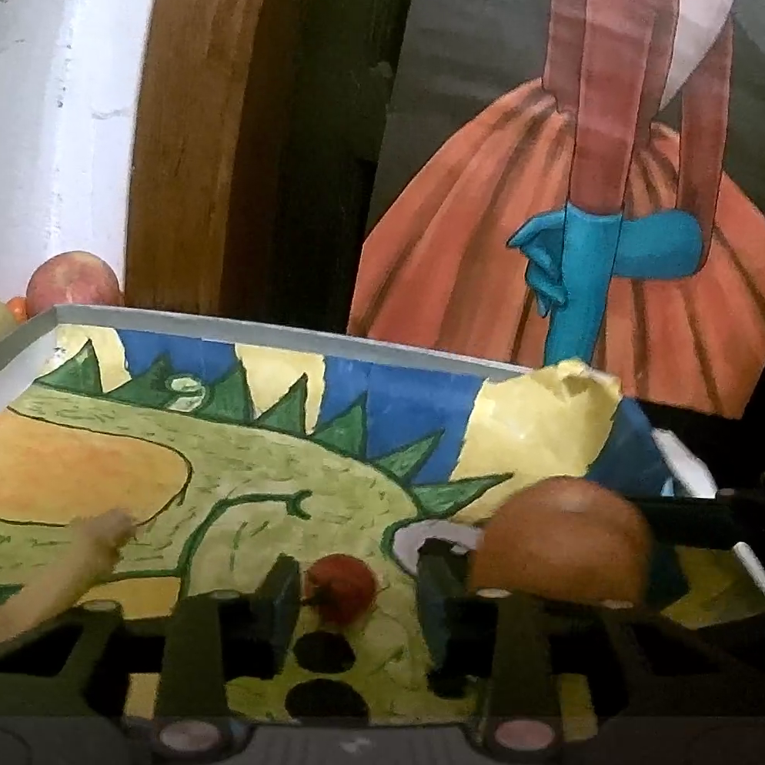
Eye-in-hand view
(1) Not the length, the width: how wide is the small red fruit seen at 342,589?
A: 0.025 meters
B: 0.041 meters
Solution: A
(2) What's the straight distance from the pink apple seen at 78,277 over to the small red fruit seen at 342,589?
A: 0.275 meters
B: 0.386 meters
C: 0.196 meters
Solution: A
